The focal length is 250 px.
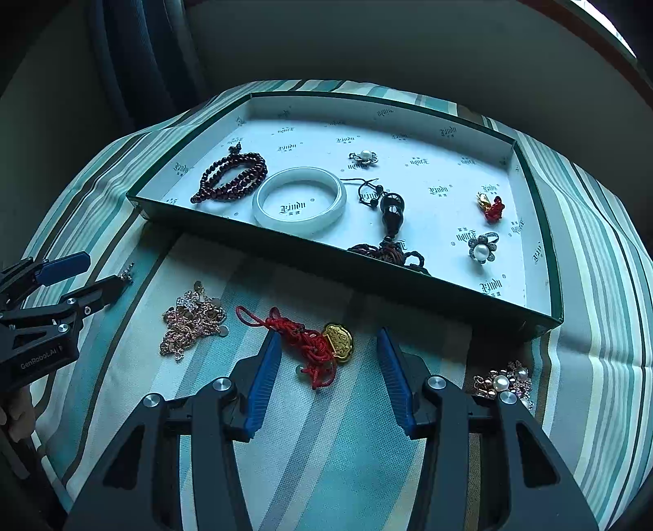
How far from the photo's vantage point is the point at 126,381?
0.114 m

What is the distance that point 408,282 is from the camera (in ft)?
0.375

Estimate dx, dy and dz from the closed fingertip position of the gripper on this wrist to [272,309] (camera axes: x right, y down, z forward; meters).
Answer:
(-0.033, -0.017, 0.007)

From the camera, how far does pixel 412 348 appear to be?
124 mm

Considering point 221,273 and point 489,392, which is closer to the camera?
point 489,392

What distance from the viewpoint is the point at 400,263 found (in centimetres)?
13.7

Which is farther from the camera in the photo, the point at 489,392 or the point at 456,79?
the point at 456,79

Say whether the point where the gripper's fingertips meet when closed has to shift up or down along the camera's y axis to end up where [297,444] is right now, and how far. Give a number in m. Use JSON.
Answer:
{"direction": "down", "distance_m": 0.047}

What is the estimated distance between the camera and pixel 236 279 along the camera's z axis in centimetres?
15.0

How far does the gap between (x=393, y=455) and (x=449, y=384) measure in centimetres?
5.6

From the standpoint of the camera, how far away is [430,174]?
0.644ft

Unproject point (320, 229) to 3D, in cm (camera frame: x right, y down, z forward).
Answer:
(-0.5, -2.9, 16.1)

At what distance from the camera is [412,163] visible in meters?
0.203

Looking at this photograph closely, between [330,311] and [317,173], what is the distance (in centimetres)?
11.2

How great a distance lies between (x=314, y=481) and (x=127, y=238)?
24.6 centimetres

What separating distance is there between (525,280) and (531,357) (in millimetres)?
57

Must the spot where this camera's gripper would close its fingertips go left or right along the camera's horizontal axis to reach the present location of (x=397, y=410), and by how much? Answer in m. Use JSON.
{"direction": "right", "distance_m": 0.023}

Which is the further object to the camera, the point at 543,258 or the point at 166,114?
the point at 166,114

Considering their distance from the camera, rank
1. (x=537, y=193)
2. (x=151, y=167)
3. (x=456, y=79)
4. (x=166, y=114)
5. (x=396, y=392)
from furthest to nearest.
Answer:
1. (x=166, y=114)
2. (x=456, y=79)
3. (x=151, y=167)
4. (x=537, y=193)
5. (x=396, y=392)

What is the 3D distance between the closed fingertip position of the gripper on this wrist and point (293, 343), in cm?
2.0

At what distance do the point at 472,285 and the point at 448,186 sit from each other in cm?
9.5

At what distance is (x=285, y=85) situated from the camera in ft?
1.311

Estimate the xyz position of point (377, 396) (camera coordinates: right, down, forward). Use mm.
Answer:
(24, 61, 113)

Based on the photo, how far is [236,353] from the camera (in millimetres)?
127

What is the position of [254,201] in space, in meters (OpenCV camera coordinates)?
(-0.054, -0.052, 0.168)

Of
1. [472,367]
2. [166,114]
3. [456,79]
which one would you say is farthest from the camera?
[166,114]

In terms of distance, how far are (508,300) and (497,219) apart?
70 mm
